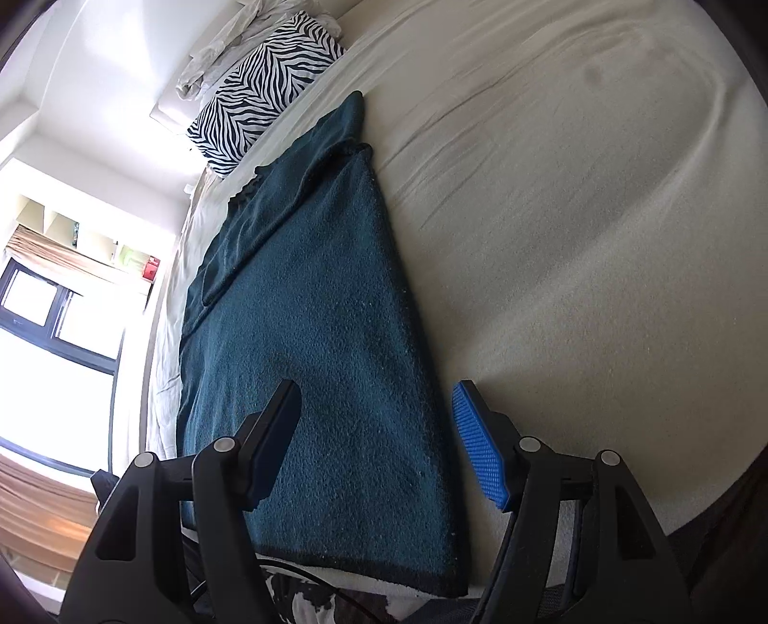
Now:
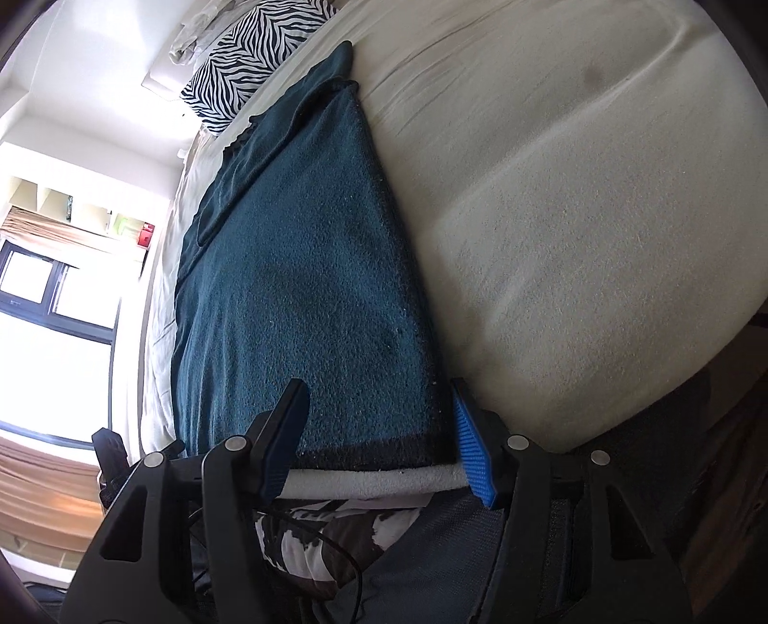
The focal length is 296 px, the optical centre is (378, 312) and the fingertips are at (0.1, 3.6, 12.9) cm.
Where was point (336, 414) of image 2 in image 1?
[357, 532]
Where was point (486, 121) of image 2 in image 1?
[525, 225]
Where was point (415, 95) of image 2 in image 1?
[440, 176]
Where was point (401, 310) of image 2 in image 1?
[425, 456]
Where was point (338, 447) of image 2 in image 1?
[359, 559]
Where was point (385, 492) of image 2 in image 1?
[401, 595]
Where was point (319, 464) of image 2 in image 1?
[340, 567]
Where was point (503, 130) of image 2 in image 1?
[545, 240]
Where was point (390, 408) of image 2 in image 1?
[409, 542]
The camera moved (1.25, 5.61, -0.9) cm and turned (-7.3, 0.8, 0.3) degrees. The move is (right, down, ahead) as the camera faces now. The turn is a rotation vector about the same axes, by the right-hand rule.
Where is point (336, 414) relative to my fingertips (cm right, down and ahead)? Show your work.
In image 1: (357, 532)
Lens distortion: too large to triangulate
Depth ≈ 17.4 cm
Right of the camera ≈ -2.6 cm
Down from the camera ≈ 6.3 cm
Offset = (right, down, depth) − fingertips = (-2.6, 6.3, 17.4) − (0.1, 3.6, 12.9) = (-2.7, 2.7, 4.5) cm
Between the fingers? no
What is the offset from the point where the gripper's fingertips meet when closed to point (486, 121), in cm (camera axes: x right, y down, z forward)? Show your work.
In image 1: (525, 225)
Lens distortion: too large to triangulate
Depth ≈ 15.7 cm
Right of the camera ≈ 7.2 cm
Down from the camera ≈ -12.7 cm
Offset = (right, down, depth) − fingertips = (7.2, -12.7, 15.7) − (0.1, 3.6, 12.9) = (7.1, -16.3, 2.8) cm
Between the fingers? no
